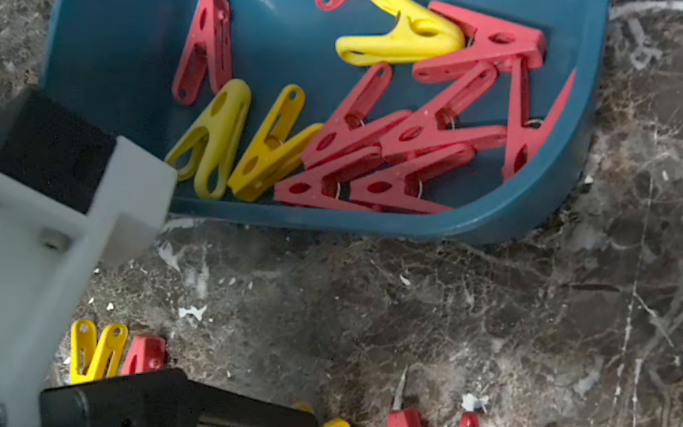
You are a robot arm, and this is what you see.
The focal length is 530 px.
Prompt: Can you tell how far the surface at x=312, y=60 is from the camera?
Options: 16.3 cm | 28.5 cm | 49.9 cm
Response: 28.5 cm

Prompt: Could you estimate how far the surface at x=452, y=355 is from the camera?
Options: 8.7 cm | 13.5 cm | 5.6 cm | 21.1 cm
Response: 21.1 cm

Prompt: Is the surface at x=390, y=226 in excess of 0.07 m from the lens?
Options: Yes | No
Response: Yes

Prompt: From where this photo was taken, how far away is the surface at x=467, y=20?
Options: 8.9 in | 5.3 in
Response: 8.9 in

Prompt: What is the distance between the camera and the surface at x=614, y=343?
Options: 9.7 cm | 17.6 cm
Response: 17.6 cm

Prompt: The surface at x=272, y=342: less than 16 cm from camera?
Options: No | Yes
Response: No

